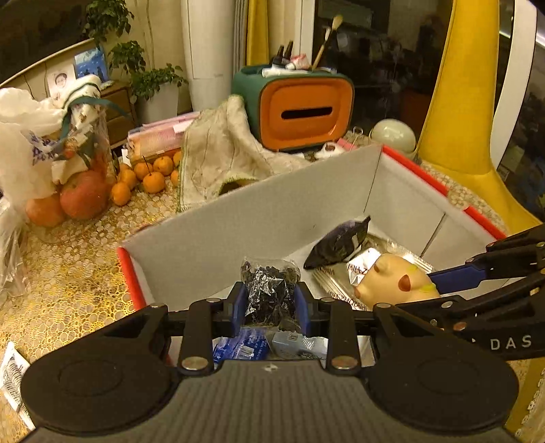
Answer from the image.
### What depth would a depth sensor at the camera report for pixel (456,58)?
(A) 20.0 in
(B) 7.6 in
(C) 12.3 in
(C) 12.3 in

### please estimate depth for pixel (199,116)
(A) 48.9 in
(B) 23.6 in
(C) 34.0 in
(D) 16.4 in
(D) 16.4 in

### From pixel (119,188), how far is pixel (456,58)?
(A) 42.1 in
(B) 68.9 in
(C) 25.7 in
(C) 25.7 in

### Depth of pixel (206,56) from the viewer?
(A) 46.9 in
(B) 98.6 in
(A) 46.9 in

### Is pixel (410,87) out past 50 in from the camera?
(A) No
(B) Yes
(B) Yes

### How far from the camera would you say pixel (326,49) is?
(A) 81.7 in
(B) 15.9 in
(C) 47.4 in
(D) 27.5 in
(B) 15.9 in

